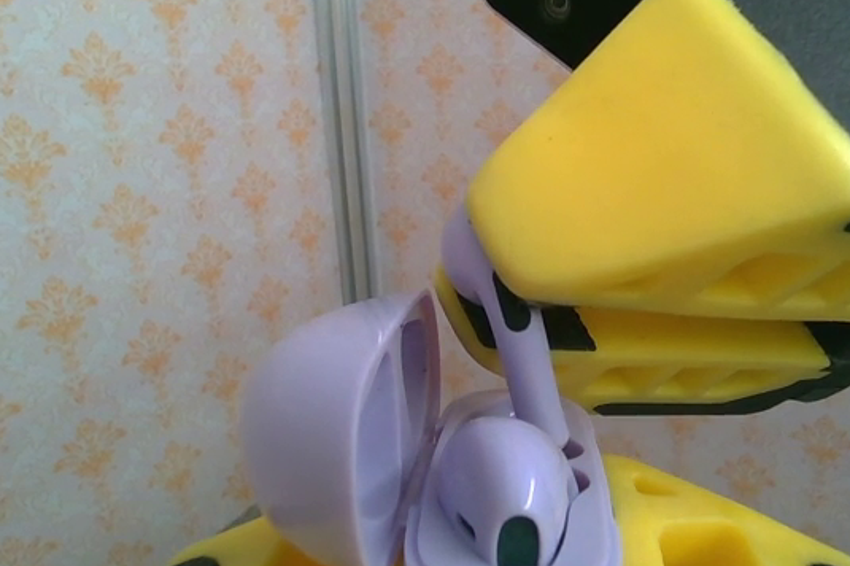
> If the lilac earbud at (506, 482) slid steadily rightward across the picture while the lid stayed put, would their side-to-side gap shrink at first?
no
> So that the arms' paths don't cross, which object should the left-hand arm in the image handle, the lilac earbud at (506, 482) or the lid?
the lid
